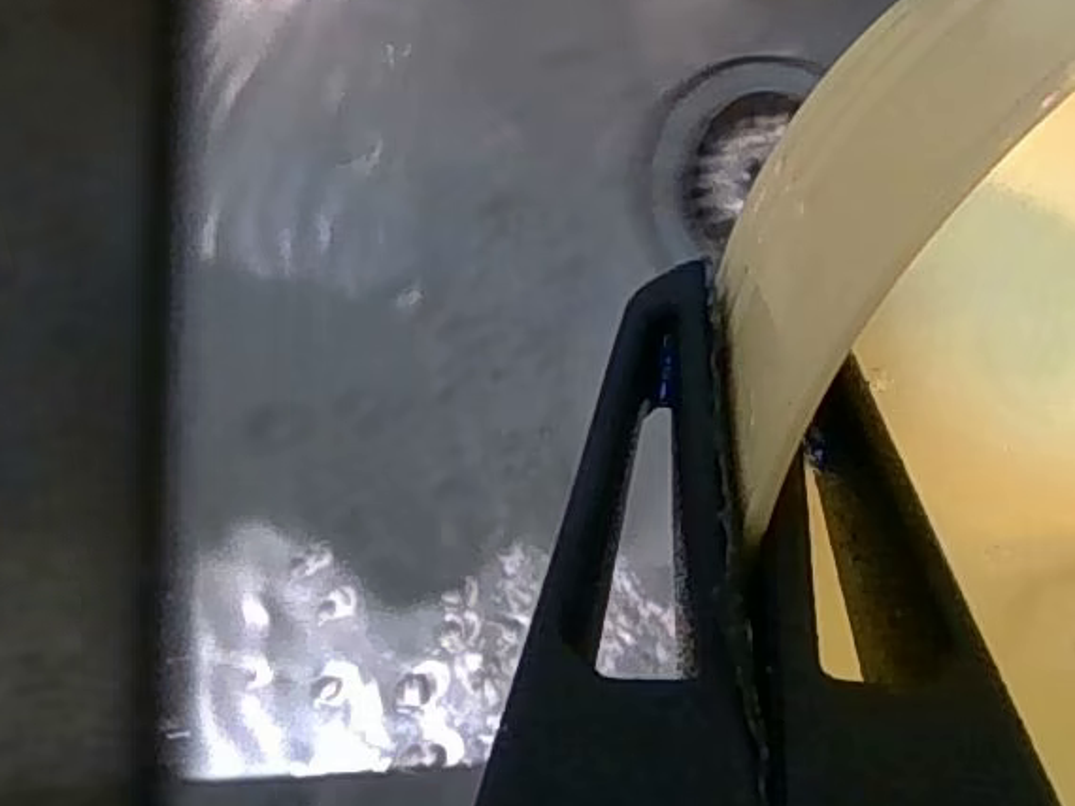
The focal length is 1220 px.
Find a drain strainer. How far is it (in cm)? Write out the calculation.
Position in the image: (730, 106)
Edge pixels: (661, 236), (761, 56)
Size in pixels = sqrt((761 - 661)^2 + (236 - 56)^2) = 206 px
Real size: about 8.4 cm
Depth = focal length * real size / size in pixels = 1220 * 8.4 / 206 = 49.7 cm
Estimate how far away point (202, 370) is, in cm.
42.9
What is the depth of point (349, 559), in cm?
42.8
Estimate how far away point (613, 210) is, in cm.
46.2
